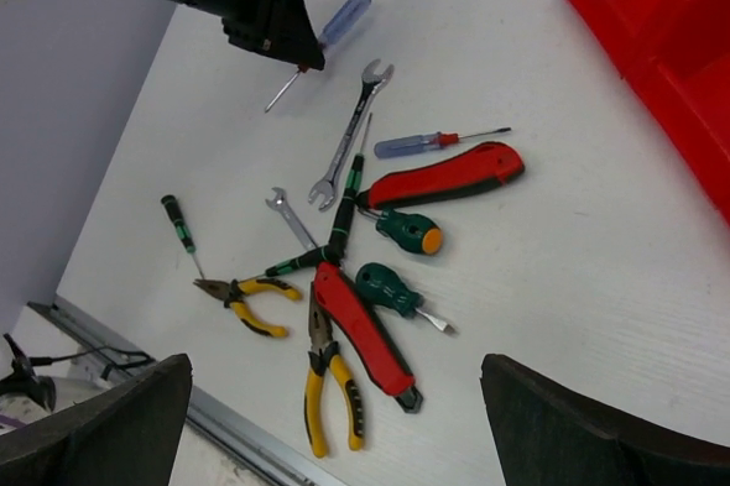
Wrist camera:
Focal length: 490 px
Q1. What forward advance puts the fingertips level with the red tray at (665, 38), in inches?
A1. 9.5 in

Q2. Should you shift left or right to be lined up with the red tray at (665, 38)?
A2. right

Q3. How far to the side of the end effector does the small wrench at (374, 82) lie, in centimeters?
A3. 4.1 cm right

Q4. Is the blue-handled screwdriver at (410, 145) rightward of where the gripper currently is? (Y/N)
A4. Y

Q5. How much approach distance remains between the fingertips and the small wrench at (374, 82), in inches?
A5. 16.3 in

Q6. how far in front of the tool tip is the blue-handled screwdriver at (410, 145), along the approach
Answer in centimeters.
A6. 31.9 cm

